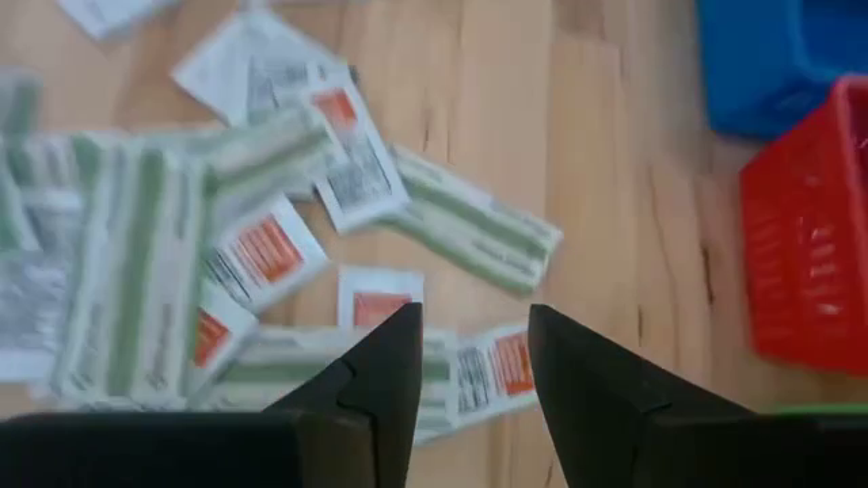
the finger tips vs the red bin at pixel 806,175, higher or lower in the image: Lower.
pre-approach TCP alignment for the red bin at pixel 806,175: 13.6 centimeters right, 2.1 centimeters up.
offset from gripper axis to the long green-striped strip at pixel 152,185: 11.5 centimeters left, 1.9 centimeters up.
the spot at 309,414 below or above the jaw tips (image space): Below.
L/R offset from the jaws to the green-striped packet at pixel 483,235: 0.9 centimeters right.
